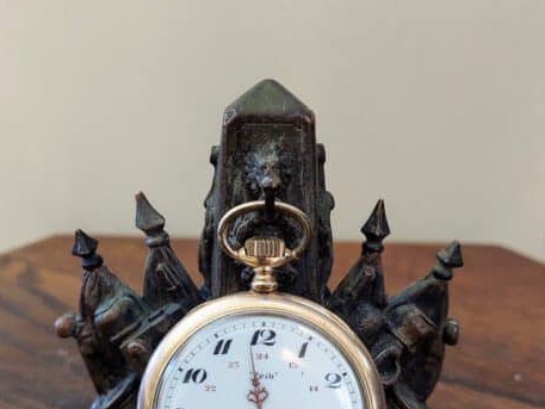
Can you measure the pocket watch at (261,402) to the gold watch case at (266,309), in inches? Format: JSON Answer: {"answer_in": 0.8}
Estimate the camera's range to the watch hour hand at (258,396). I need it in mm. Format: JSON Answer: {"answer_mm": 272}
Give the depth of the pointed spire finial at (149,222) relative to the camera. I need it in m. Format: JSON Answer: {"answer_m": 0.290}
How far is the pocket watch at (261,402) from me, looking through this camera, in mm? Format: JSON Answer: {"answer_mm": 272}
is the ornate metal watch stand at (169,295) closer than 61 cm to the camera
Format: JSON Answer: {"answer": true}
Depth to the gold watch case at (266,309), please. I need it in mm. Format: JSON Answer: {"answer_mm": 267}
